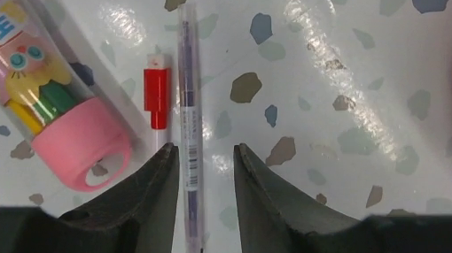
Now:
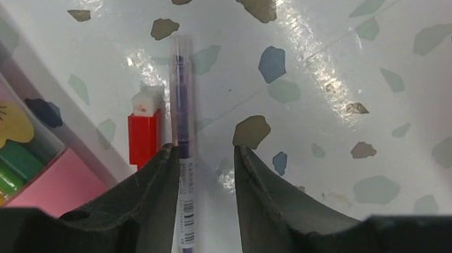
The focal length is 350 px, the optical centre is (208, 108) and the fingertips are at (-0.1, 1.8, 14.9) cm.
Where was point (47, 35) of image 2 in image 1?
[86, 11]
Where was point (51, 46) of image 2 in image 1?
[89, 19]
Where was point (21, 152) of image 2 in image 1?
[60, 90]
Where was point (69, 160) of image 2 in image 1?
[95, 104]
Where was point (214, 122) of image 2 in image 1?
[214, 79]
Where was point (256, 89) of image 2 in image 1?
[248, 50]
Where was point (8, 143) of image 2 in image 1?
[51, 82]
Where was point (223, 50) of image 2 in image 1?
[221, 18]
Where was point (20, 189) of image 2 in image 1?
[55, 118]
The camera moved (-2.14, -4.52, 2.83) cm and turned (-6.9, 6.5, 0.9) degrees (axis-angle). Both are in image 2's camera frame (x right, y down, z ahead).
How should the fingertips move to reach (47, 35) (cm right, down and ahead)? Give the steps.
Match in image 1: (86, 11)
Lens distortion: small
Without the rotation = (86, 11) rotated by (6.9, -6.5, -0.9) degrees = (31, -40)
Parallax in y = -40 - 35 = -75 px
Pixels from centre = -40 - 108 = -148 px
Depth = (focal length * move down - pixels from centre * move ahead) / parallax = (350 * (-4.52) - (-148) * 2.83) / (-75) = (-1582 - (-418.84)) / (-75) = -1163.16 / (-75) = 15.5 cm
Right of the camera = (x - centre x) * depth / focal length = (47 - 208) * 15.5 / 350 = -7.1 cm
Down from the camera = (y - centre y) * depth / focal length = (35 - 108) * 15.5 / 350 = -3.2 cm
Offset = (right, down, depth) - fingertips = (-7.1, -3.2, 15.5) - (-0.1, 1.8, 14.9) = (-7.0, -5.0, 0.6) cm
Between the fingers? no
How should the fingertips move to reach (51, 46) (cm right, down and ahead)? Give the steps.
Match in image 1: (89, 19)
Lens distortion: small
Without the rotation = (89, 19) rotated by (6.9, -6.5, -0.9) degrees = (35, -31)
Parallax in y = -31 - 46 = -77 px
Pixels from centre = -31 - 108 = -139 px
Depth = (focal length * move down - pixels from centre * move ahead) / parallax = (350 * (-4.52) - (-139) * 2.83) / (-77) = (-1582 - (-393.37)) / (-77) = -1188.63 / (-77) = 15.4 cm
Right of the camera = (x - centre x) * depth / focal length = (51 - 208) * 15.4 / 350 = -6.9 cm
Down from the camera = (y - centre y) * depth / focal length = (46 - 108) * 15.4 / 350 = -2.7 cm
Offset = (right, down, depth) - fingertips = (-6.9, -2.7, 15.4) - (-0.1, 1.8, 14.9) = (-6.8, -4.5, 0.5) cm
Between the fingers? no
